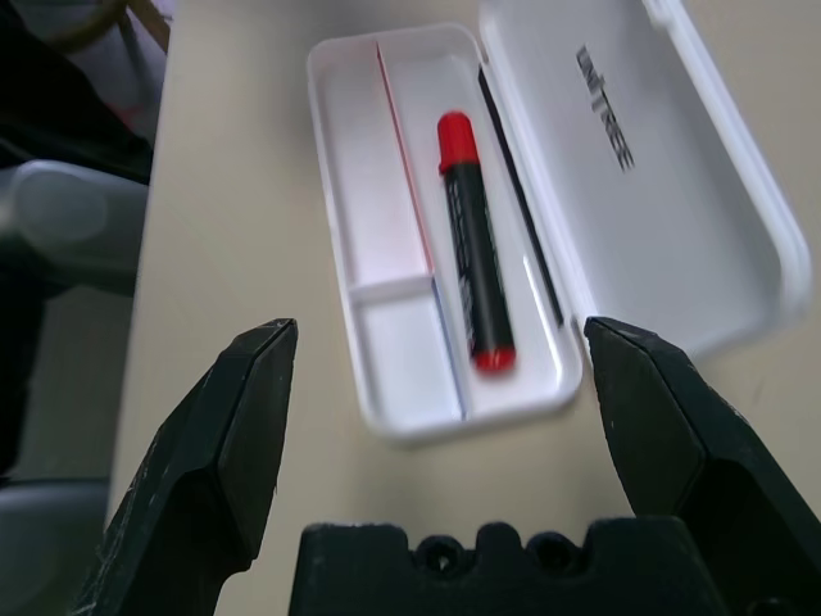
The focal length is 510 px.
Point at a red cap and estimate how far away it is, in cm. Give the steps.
Pixel: (457, 144)
Opposite edges: (440, 143), (472, 136)
Size in the image = sqrt((472 - 440)**2 + (143 - 136)**2) = 33 px
True size ~ 1.5 cm
Distance = focal length * true size / size in the image = 510 * 1.5 / 33 = 23.2 cm
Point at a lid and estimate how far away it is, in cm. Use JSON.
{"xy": [668, 227], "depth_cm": 15.5}
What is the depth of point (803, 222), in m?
0.224
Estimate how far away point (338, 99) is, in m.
0.250
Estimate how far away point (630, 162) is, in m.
0.170
